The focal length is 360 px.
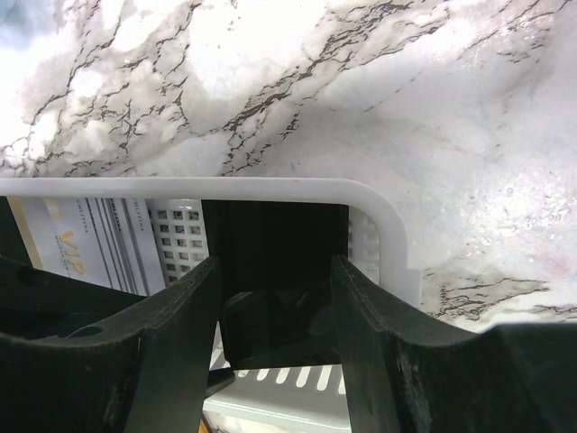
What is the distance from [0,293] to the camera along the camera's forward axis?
0.11 meters

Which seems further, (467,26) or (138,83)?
(138,83)

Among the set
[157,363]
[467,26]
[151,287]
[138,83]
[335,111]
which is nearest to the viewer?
[157,363]

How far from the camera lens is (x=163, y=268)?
18.8 cm

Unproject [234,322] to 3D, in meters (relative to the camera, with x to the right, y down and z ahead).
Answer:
(-0.027, 0.050, 0.172)

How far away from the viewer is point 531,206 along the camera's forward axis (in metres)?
0.13

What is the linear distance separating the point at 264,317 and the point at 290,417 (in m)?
0.05

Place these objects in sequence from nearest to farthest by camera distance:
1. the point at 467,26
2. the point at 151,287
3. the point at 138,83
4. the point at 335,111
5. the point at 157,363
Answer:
1. the point at 157,363
2. the point at 467,26
3. the point at 335,111
4. the point at 138,83
5. the point at 151,287

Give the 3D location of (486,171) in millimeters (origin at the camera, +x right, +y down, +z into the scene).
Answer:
(73, -17, 132)

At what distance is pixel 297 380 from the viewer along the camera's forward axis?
0.17 meters

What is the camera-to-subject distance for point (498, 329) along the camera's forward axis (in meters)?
0.03

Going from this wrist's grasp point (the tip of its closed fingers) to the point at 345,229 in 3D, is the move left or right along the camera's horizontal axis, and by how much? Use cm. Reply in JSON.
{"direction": "right", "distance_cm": 2.9}

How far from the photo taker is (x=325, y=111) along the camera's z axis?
144 mm

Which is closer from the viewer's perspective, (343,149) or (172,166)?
(343,149)

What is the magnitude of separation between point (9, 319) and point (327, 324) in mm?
121

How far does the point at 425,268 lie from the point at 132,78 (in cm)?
16.0

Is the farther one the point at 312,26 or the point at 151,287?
the point at 151,287

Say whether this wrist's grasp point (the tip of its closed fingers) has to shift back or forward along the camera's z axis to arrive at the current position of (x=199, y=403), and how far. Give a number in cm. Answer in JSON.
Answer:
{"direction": "back", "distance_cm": 4.4}

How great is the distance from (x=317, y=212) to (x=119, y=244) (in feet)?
0.36

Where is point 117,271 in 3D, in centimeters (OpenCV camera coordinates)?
(-9.6, 2.9, 19.5)

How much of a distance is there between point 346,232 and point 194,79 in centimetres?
9.5

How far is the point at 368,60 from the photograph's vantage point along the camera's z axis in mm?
133

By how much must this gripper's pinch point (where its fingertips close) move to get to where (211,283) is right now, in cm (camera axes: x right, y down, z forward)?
(-2.1, 0.3, -2.7)

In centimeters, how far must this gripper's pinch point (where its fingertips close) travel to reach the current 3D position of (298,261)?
1.5

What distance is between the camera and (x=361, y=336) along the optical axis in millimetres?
83

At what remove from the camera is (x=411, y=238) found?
5.85 inches

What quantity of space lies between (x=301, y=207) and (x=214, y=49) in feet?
0.25
